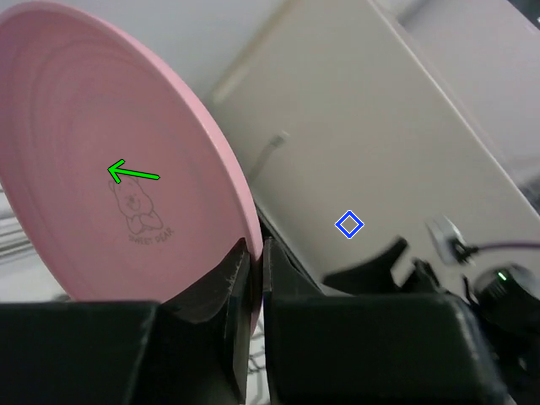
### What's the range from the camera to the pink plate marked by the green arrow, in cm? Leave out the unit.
16.2

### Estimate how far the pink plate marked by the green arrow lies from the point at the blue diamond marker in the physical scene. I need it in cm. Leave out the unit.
86.1

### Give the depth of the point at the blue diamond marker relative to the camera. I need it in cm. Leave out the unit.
96.4

